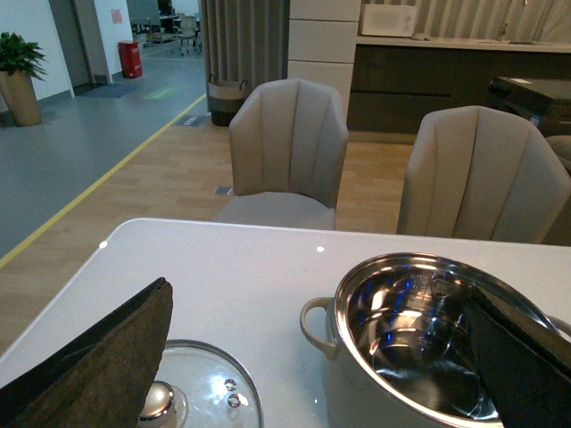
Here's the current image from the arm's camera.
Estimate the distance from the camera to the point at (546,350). Around 73mm.
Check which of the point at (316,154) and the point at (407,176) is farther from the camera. The more distant is the point at (316,154).
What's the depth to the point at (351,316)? It's 431mm away.
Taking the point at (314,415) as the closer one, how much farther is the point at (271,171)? It's 1147mm deeper.
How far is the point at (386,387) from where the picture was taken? I'd say 315mm.
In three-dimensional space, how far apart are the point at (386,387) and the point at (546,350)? roughly 274mm
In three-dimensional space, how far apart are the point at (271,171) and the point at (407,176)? Somewhere around 652mm.
